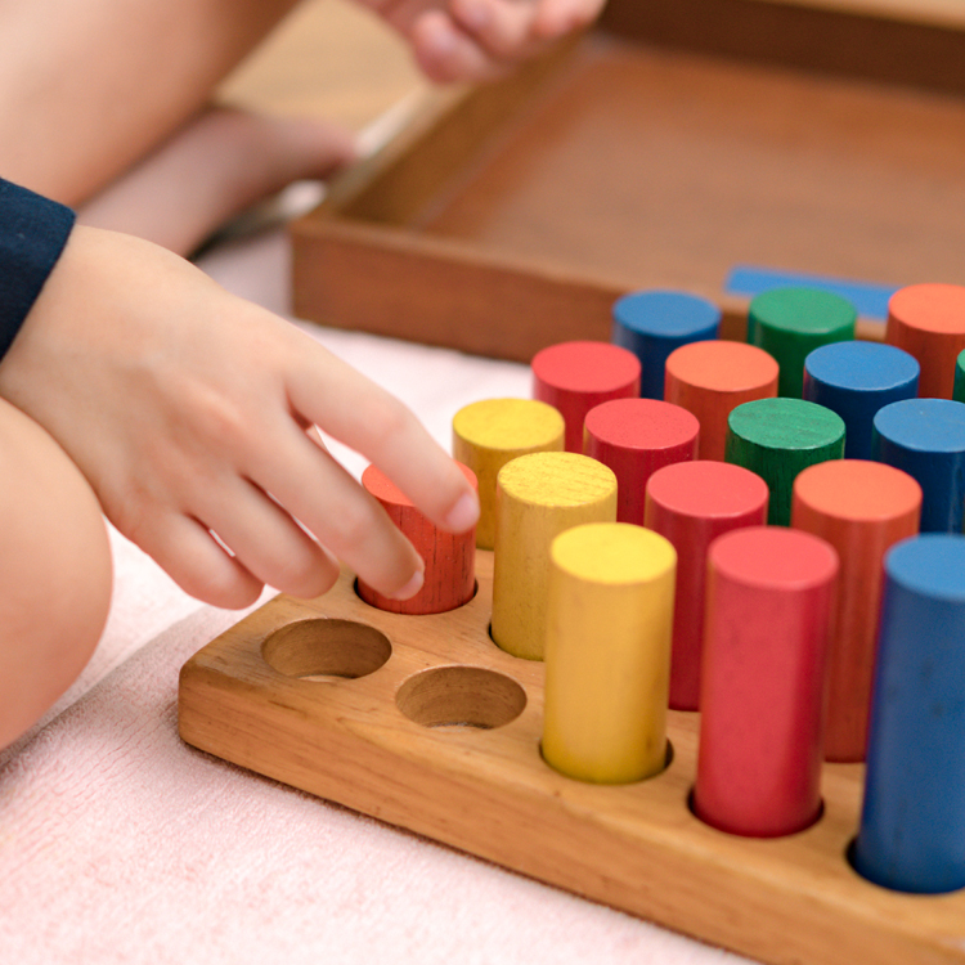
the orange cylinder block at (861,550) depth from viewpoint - 15.6 inches
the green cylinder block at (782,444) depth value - 17.1 inches
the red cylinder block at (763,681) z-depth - 15.0 inches
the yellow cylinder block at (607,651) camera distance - 15.6 inches
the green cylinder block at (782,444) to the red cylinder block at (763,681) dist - 2.8 inches
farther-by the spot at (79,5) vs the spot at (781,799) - 9.0 inches
